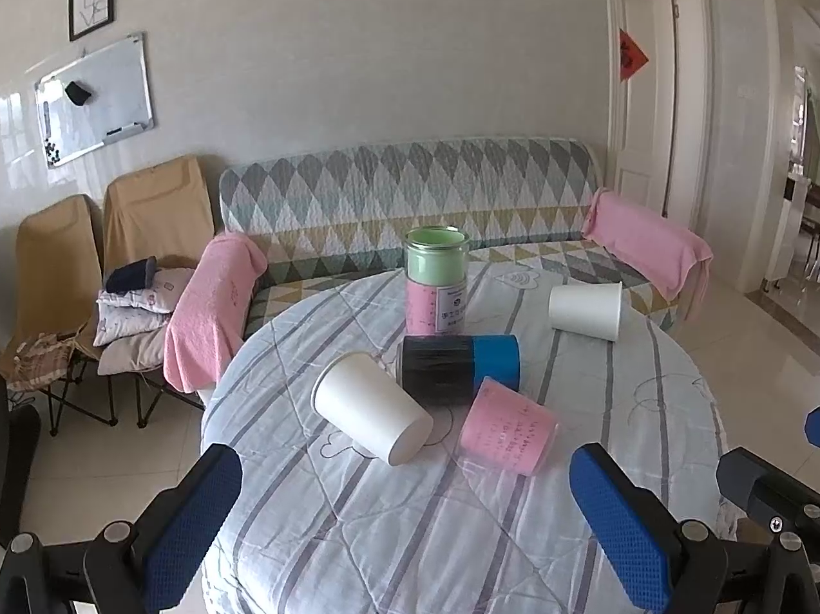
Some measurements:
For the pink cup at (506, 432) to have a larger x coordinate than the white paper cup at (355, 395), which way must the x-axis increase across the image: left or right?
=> right
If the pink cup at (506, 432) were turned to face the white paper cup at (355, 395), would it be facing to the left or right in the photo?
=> left
